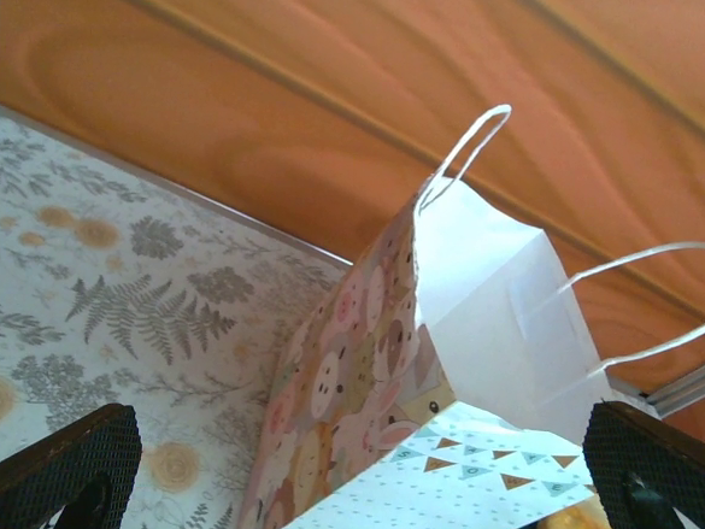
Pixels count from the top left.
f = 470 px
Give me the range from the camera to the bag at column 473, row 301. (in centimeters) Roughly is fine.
I'd estimate 41 cm.
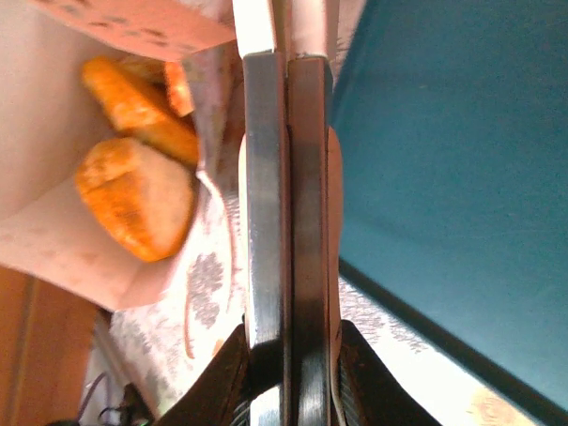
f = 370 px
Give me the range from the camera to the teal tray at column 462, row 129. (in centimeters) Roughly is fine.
I'd estimate 22 cm.
